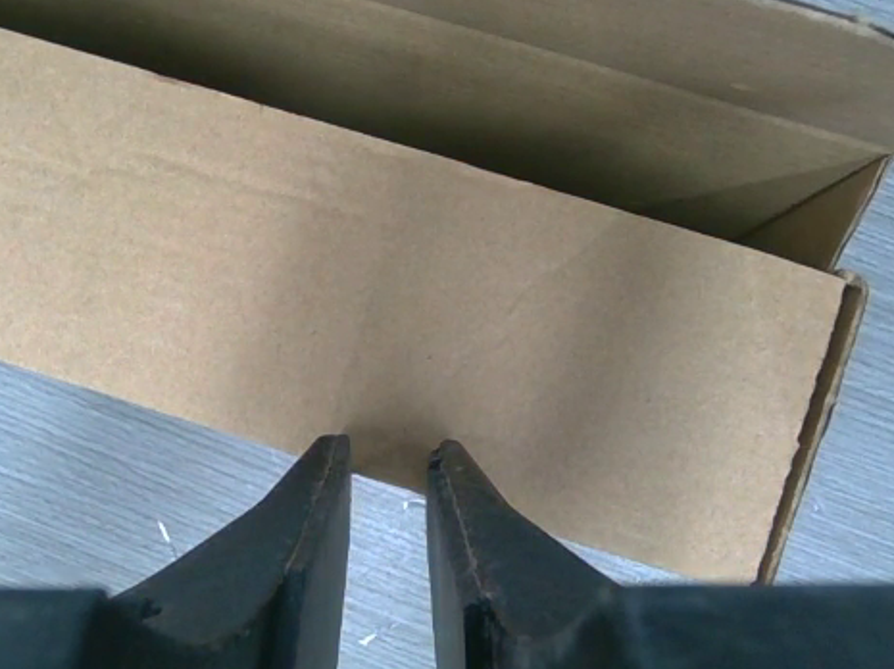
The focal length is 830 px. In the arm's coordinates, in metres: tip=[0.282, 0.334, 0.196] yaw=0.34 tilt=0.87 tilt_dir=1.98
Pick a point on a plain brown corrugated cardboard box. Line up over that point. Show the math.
Plain brown corrugated cardboard box: pixel (258, 266)
Going straight down, the gripper lands at: (382, 458)
Gap right in the picture ≈ -0.021 m
Gap up in the picture ≈ 0.035 m
Picture right, in the arm's axes = (cos(yaw), sin(yaw)) = (cos(0.34), sin(0.34)) = (0.943, 0.333)
Picture up, in the arm's axes = (-sin(yaw), cos(yaw)) = (-0.333, 0.943)
Move = gap right × picture right + gap up × picture up = -0.021 × (0.943, 0.333) + 0.035 × (-0.333, 0.943) = (-0.031, 0.026) m
Target = tip + move = (0.282, 0.334) + (-0.031, 0.026) = (0.251, 0.360) m
Length of the move = √((-0.031)² + 0.026²) = 0.040 m
Already lined up (within 0.02 m)? 0.040 ≥ 0.02, so no
